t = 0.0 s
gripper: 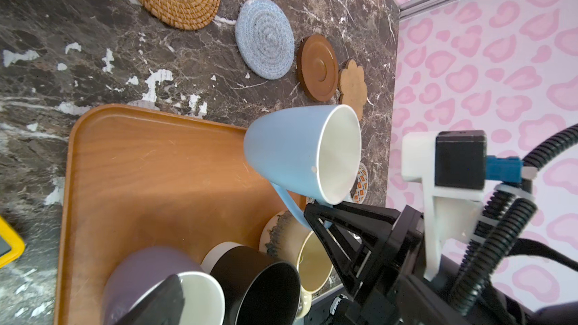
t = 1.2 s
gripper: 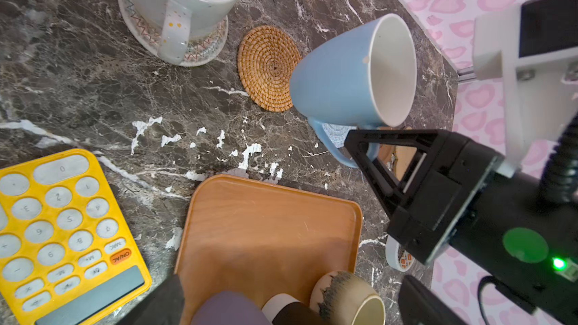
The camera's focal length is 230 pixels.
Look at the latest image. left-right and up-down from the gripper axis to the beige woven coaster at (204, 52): Left 9.2 cm, up 7.2 cm
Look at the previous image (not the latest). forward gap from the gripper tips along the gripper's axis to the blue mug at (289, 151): 11.3 cm
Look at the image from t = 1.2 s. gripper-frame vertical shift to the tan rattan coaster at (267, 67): Up 5.1 cm
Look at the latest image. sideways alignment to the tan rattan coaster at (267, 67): Left 2.4 cm
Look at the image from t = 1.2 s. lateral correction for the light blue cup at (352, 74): Right
